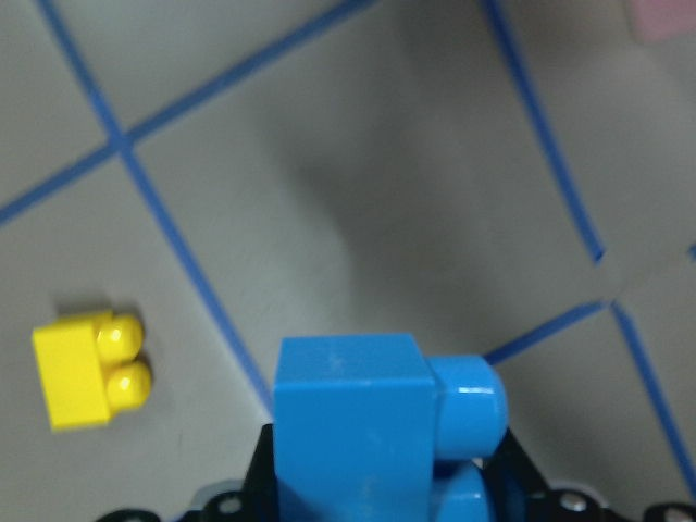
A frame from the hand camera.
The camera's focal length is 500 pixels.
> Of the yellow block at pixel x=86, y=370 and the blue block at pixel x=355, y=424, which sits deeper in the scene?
the yellow block
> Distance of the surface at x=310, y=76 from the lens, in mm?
315 mm
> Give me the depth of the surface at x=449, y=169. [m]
0.325 m
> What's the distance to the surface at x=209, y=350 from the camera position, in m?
0.344 m
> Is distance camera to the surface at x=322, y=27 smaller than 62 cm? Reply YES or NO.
YES
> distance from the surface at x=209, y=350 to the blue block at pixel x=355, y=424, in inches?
9.9 in
